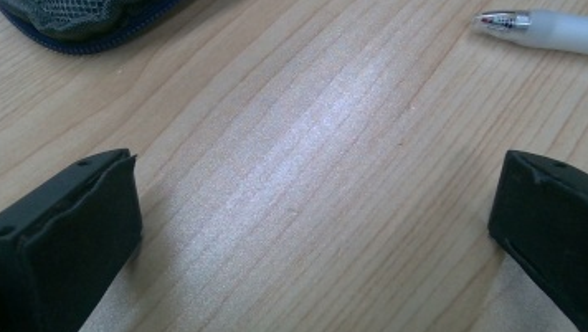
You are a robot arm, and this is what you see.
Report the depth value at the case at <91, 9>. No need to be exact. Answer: Approximately 11 centimeters.
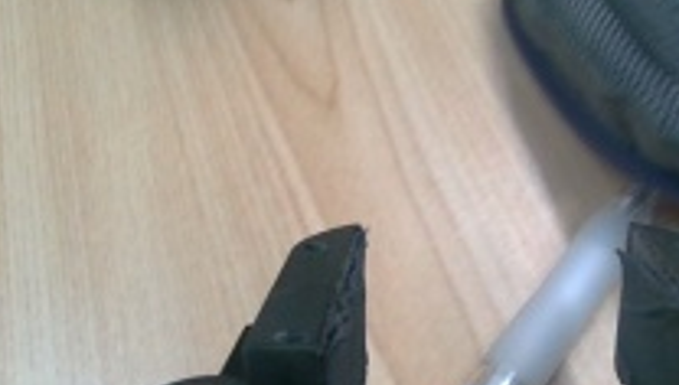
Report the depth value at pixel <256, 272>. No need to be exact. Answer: Approximately 15 centimeters.
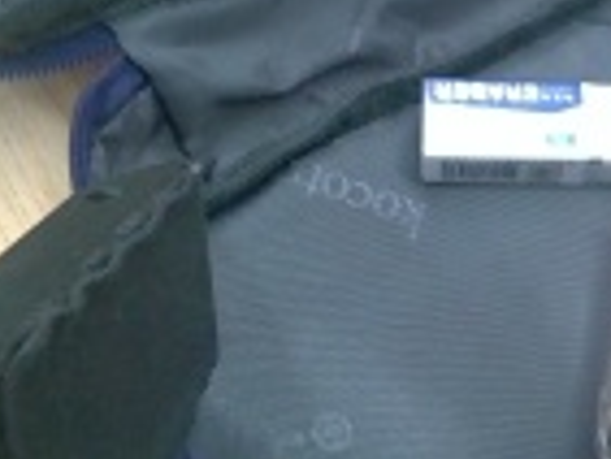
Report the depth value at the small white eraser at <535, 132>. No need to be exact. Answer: Approximately 17 centimeters.
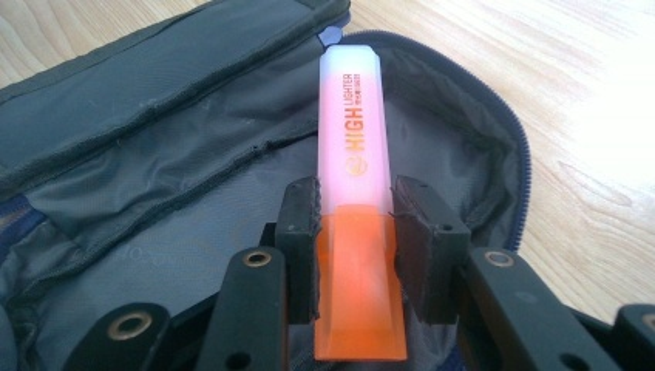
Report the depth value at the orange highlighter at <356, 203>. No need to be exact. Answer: Approximately 9 centimeters.
